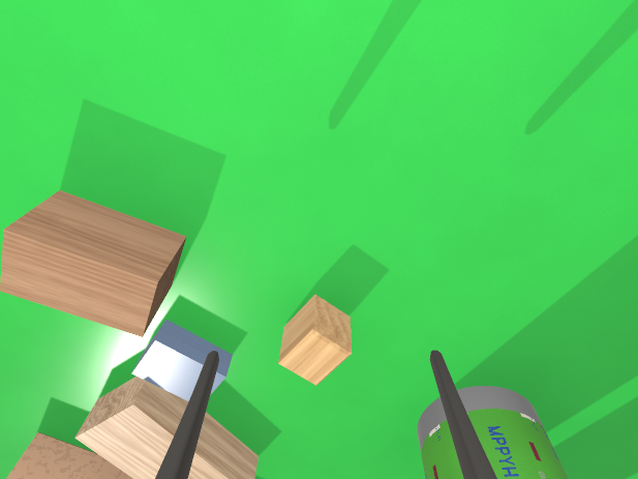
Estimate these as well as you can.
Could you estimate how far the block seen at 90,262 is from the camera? The z-distance from the camera to the block seen at 90,262 is 16.3 centimeters.
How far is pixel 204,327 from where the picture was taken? The image puts pixel 204,327 at a depth of 22.4 centimeters.
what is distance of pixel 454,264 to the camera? From the viewpoint of this photo, pixel 454,264 is 20.1 centimeters away.
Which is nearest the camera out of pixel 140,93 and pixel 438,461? Looking at pixel 140,93 and pixel 438,461, the camera sits closer to pixel 140,93.
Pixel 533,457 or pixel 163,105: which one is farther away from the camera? Of pixel 533,457 and pixel 163,105, the more remote from the camera is pixel 533,457.
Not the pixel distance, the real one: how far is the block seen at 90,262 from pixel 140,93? Straight-line distance, the block seen at 90,262 to pixel 140,93: 6.7 centimeters.
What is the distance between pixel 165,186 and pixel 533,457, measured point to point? The estimated distance from pixel 533,457 to pixel 165,186 is 20.4 centimeters.
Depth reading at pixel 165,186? Looking through the camera, pixel 165,186 is about 18.7 centimeters away.
